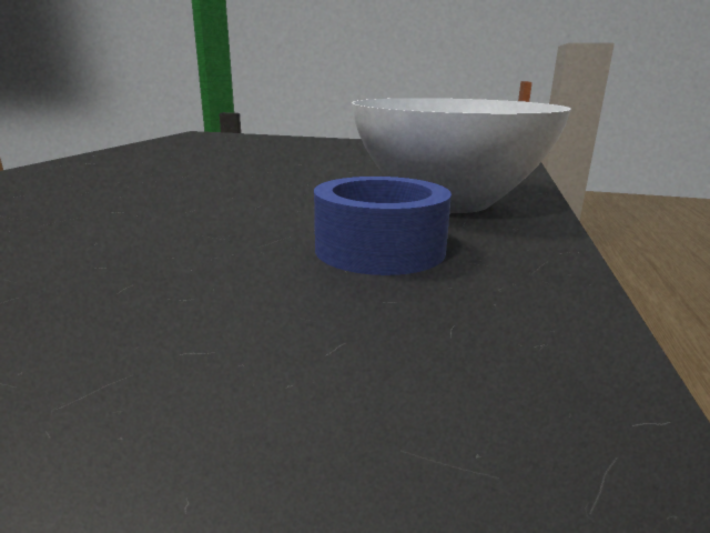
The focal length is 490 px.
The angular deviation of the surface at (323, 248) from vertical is 0 degrees.
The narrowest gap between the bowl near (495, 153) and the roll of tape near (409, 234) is 30 mm.
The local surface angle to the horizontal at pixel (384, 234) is 90 degrees.
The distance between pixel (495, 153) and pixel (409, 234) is 139 mm.
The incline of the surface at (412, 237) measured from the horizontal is 90 degrees.
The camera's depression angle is 22 degrees.
